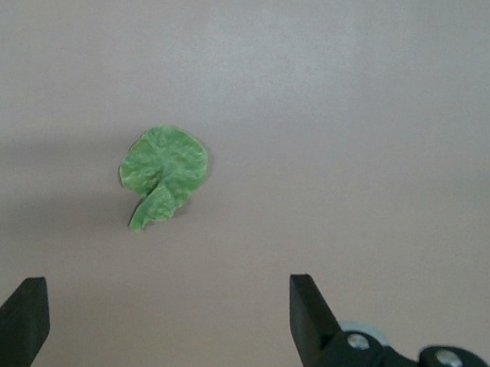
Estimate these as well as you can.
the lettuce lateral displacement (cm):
3 left
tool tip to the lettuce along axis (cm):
38
